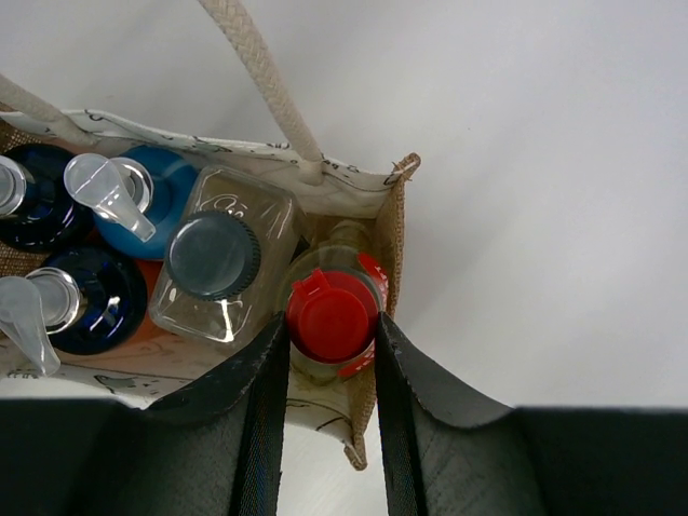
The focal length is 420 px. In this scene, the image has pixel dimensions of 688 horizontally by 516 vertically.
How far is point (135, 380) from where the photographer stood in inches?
7.65

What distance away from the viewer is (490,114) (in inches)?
13.62

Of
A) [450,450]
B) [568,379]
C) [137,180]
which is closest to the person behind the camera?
[450,450]

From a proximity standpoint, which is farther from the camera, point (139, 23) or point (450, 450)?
point (139, 23)

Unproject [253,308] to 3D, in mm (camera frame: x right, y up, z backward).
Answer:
(-37, -21, -174)

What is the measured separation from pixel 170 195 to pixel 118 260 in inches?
1.66

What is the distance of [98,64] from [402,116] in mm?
252

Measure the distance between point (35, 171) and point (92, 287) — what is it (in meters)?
0.060

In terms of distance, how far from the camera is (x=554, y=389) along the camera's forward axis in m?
0.335

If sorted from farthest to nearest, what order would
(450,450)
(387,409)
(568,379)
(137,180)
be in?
(568,379)
(137,180)
(387,409)
(450,450)

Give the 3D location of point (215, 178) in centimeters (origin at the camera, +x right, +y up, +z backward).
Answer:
(-5.4, 3.4, -17.9)

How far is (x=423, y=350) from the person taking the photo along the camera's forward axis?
1.102 ft

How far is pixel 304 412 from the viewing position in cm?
18.2

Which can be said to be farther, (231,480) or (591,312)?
(591,312)

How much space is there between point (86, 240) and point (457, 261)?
25.5 cm

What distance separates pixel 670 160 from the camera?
1.135ft

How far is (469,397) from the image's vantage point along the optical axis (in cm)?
7.9

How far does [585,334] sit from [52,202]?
37.1 centimetres

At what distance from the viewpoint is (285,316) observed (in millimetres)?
136

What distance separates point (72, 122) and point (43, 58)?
218mm

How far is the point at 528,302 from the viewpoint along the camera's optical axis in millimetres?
339

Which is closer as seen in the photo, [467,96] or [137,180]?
[137,180]

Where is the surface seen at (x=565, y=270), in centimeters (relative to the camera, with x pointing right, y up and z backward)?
(17.9, -1.0, -34.0)
